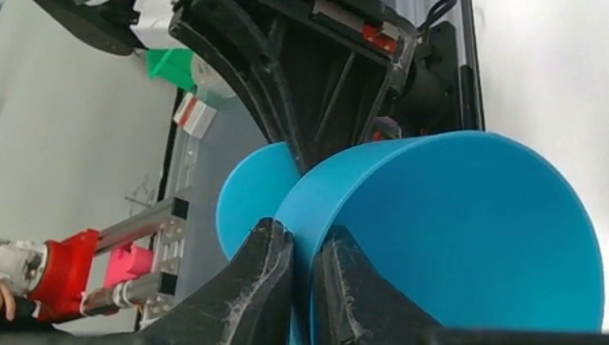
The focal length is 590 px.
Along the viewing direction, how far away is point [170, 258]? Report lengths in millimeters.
Approximately 903 mm.
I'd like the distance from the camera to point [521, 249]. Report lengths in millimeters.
About 162 mm.
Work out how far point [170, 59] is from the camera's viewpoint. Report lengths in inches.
About 40 in from the camera.
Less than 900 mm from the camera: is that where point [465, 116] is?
yes
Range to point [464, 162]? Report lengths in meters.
Depth: 0.16 m.
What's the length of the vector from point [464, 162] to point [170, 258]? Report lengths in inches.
I get 31 in.
